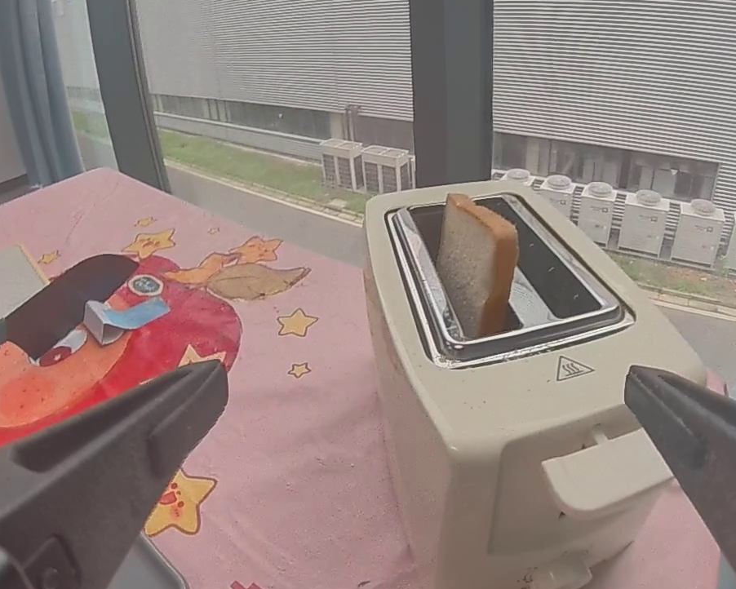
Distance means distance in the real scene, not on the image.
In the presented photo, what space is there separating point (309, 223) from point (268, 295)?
79.0 centimetres

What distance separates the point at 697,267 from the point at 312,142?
3.033 feet

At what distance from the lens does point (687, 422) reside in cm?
7.7

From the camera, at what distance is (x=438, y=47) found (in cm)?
56.9

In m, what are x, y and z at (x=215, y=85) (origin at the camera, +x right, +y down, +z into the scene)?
(-0.507, -0.635, 1.227)

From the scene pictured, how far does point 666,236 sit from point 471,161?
36.9 centimetres

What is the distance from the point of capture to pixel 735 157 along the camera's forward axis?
478 millimetres

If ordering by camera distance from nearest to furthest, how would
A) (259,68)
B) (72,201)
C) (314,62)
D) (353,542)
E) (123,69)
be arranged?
(353,542), (72,201), (314,62), (259,68), (123,69)

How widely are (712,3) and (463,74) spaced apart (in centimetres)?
40.4

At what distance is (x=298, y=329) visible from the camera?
0.455 m

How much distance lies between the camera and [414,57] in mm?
606

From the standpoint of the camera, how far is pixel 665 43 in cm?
45.2

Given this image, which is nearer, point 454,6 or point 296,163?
point 454,6

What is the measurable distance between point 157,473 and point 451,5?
666mm

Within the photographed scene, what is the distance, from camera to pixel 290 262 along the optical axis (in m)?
0.556

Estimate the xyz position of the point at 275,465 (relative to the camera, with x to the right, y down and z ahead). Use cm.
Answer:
(-7.0, 13.1, 33.0)

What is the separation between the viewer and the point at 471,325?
211mm

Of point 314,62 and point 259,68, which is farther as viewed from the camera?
point 259,68

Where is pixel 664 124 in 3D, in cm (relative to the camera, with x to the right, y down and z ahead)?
(45.6, -23.7, 52.2)

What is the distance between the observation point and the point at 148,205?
735 millimetres

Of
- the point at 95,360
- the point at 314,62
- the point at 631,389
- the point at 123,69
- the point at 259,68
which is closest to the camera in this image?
the point at 631,389

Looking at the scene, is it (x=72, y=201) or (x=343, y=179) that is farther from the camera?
(x=343, y=179)

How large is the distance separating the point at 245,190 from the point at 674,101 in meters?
1.269
